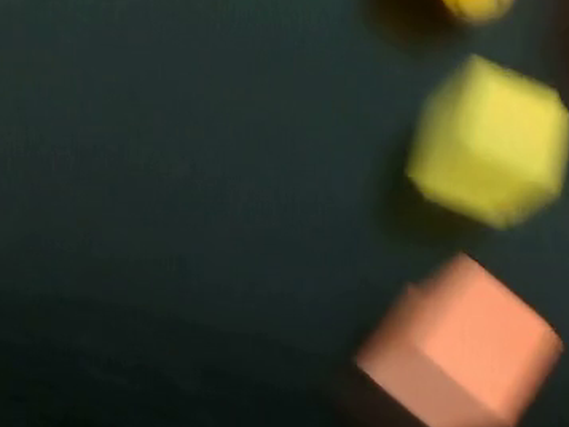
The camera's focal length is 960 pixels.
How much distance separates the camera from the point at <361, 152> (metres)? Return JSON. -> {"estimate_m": 0.355}
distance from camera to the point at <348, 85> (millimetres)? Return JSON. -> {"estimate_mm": 366}
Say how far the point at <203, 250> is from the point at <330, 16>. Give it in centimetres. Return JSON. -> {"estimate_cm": 11.8}
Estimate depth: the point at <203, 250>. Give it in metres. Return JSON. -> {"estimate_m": 0.317}
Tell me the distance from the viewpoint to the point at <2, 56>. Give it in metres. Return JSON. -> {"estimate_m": 0.323}
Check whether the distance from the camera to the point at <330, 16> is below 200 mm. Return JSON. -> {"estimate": false}
